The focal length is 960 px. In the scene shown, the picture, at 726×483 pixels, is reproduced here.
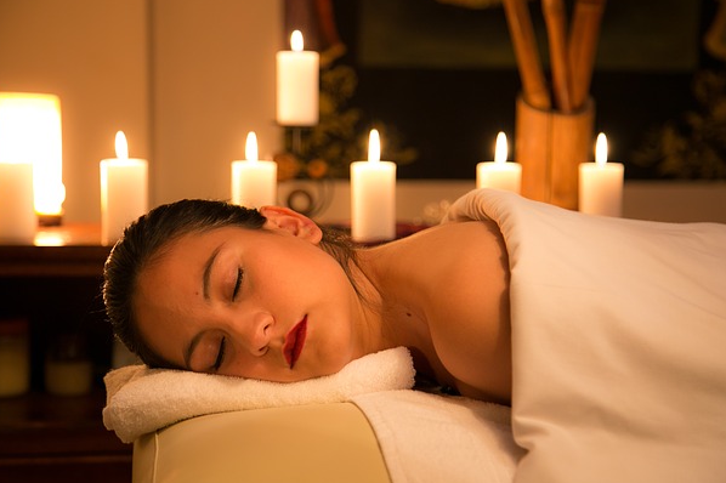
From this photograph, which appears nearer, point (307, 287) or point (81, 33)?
point (307, 287)

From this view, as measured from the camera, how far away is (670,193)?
257 centimetres

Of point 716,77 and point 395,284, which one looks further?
point 716,77

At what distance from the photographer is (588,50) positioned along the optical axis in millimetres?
1950

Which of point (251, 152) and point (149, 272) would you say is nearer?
point (149, 272)

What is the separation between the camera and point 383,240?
69.6 inches

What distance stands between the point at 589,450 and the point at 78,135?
1.74 meters

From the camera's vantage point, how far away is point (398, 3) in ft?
7.98

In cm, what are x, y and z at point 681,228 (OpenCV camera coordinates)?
(40, -2, 121)

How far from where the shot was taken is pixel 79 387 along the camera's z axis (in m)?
1.85

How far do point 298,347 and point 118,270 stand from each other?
275mm

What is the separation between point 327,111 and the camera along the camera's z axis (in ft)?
8.00

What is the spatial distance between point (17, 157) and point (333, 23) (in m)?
0.88

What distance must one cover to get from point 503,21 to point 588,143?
0.62 metres

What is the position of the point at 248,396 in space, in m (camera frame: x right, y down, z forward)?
(-0.12, 0.17, 1.04)

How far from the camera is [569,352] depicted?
931mm

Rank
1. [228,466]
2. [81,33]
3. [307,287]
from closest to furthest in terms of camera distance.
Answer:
[228,466] → [307,287] → [81,33]

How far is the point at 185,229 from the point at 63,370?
79 centimetres

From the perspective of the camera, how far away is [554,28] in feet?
6.37

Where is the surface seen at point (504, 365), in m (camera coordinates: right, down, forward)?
(0.15, 0.13, 1.03)

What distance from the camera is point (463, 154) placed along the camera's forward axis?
97.7 inches

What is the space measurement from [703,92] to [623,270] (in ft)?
5.66

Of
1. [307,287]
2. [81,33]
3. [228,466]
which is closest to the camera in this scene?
[228,466]
